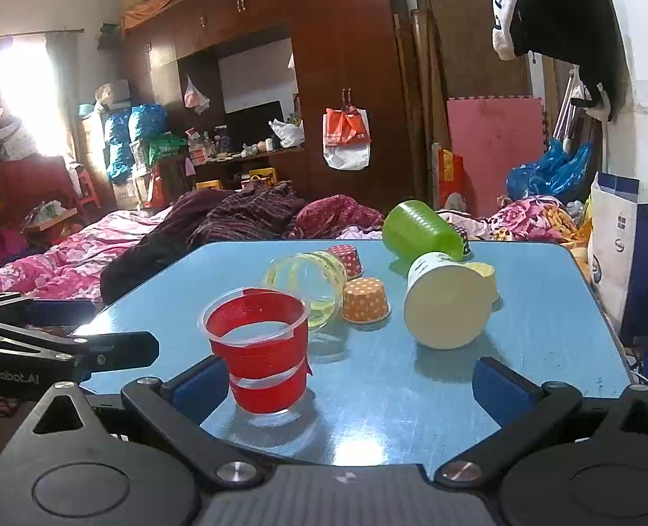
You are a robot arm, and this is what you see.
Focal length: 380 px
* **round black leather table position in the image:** can't see any round black leather table
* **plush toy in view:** no
* **depth of pixel column 145, row 21:** 274 cm
* **the green cup located at column 421, row 232 distance from viewpoint:** 38 cm
* **estimated 3D distance, pixel column 135, row 303 to pixel column 196, row 39:** 299 cm
* **camera-to-white paper cup located at column 446, row 304 distance:** 27 cm
